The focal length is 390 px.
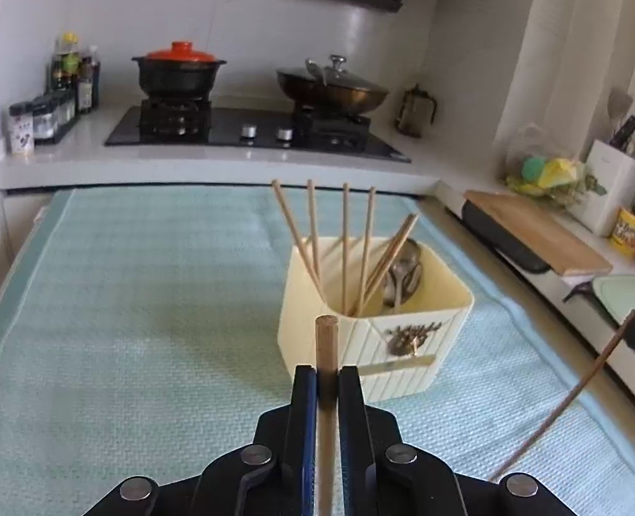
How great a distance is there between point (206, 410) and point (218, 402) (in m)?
0.02

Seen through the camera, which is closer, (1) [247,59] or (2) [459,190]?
(2) [459,190]

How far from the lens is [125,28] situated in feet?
3.15

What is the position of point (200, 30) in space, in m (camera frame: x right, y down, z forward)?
(-0.371, -0.730, 1.053)

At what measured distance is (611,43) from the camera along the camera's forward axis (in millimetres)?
737

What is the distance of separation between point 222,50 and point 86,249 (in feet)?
2.93

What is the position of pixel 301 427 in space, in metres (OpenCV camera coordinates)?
(-0.004, 0.042, 0.090)

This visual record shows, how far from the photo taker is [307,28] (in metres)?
1.15

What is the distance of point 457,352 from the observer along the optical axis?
47.9cm

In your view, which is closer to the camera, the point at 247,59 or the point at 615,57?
the point at 615,57

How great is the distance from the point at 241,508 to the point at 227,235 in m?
0.58

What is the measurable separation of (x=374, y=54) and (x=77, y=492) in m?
1.44

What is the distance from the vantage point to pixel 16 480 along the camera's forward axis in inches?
8.58

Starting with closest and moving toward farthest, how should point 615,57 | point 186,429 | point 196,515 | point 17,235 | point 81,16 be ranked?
point 196,515 → point 186,429 → point 17,235 → point 615,57 → point 81,16

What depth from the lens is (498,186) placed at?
99.2 centimetres

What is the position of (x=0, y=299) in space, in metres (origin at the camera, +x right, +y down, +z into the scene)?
(-0.417, 0.048, 0.385)

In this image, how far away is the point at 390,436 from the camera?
8.6 centimetres

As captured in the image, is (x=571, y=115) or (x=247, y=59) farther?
(x=247, y=59)

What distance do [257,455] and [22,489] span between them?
31.0 centimetres

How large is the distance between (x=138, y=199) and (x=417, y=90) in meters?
1.01

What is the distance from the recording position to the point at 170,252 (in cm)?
55.0

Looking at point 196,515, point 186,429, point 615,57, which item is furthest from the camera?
point 615,57

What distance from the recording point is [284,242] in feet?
2.09
